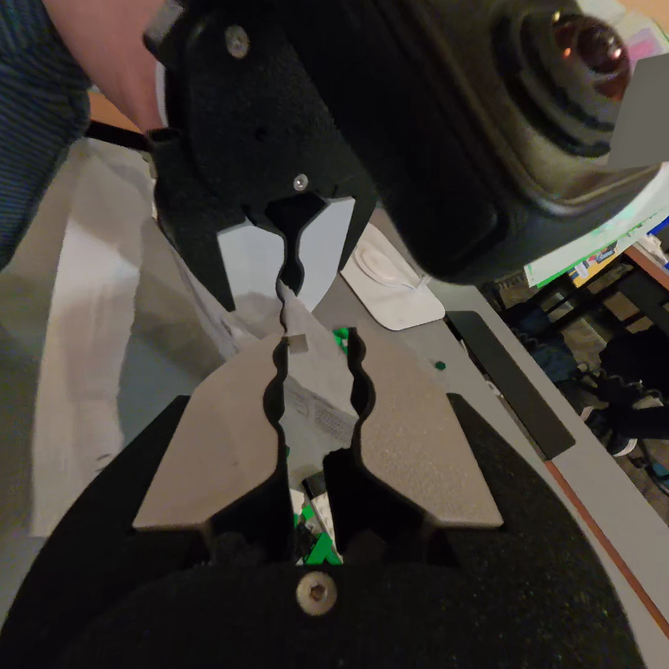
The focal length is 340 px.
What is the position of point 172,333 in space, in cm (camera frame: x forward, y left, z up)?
(29.0, 14.3, 0.0)

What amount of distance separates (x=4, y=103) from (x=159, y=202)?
0.084 metres

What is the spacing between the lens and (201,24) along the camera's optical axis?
7.8 cm

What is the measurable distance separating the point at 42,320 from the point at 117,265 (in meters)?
0.144

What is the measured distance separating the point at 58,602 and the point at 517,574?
0.073m

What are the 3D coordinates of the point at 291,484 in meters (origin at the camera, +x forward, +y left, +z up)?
(0.254, 0.035, -0.119)

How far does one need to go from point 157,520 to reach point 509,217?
0.251ft

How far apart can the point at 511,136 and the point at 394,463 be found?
0.061m

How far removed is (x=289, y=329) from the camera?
16.8 centimetres

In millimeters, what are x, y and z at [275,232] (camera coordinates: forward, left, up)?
(135, 24, 39)

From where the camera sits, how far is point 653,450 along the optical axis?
7.646 ft

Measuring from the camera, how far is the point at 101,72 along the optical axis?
0.117 m

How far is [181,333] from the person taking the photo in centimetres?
29.3

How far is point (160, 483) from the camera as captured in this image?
0.218 feet

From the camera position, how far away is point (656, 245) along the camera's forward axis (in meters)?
1.482

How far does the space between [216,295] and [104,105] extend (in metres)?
0.412

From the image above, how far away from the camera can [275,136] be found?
0.342ft

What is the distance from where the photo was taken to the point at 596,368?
2727mm
